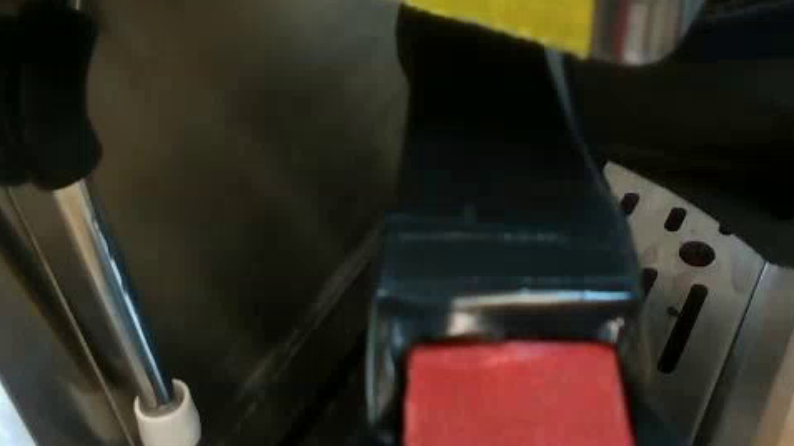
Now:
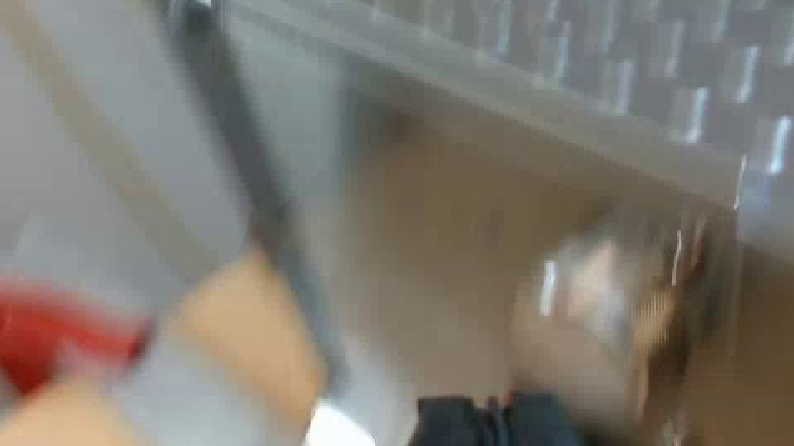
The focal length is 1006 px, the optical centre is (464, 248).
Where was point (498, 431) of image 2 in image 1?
on the gripper
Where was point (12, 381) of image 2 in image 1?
out of view
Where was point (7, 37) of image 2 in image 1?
out of view
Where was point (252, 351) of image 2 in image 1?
out of view
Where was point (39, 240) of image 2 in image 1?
out of view
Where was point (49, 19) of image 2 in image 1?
out of view
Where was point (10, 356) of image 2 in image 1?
out of view
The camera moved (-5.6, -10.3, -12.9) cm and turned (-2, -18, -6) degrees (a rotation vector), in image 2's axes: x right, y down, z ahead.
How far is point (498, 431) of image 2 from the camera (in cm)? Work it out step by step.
Match in image 1: it moves with the camera, so can't triangulate
Depth by eye ~ 10.4 cm
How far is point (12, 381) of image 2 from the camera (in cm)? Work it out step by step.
Match in image 1: out of view, so can't triangulate
Depth by eye ~ 57.9 cm
